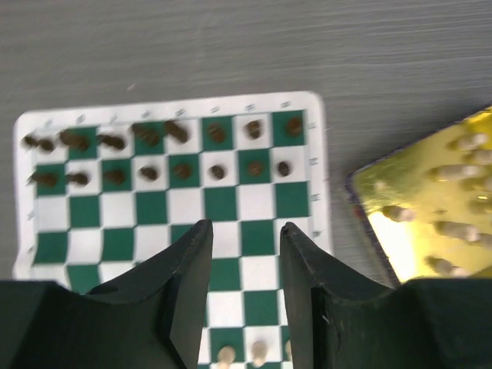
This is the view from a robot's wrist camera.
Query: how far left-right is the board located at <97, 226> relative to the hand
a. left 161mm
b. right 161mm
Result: a
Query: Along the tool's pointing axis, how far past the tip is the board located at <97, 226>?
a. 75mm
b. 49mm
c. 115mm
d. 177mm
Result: c
